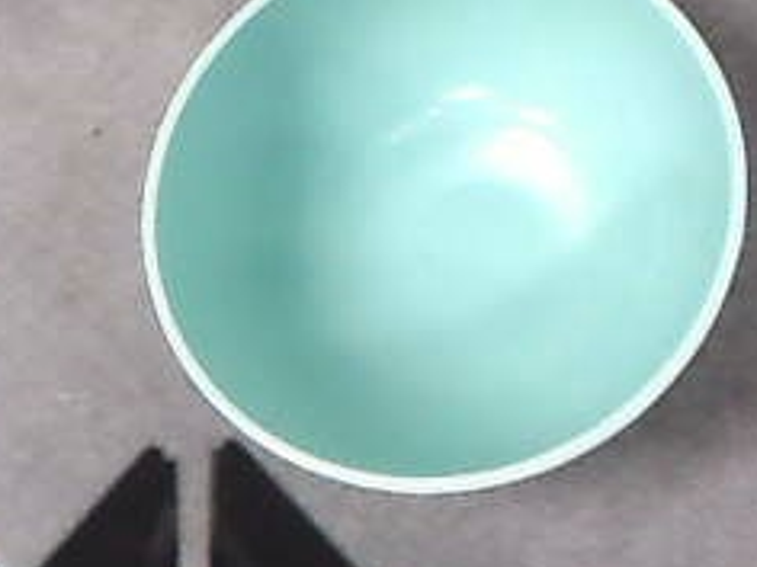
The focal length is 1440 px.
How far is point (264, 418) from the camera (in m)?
0.285
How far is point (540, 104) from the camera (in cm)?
33.3
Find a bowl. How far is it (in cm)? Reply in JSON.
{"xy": [441, 222], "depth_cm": 34.1}
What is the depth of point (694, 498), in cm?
30.1
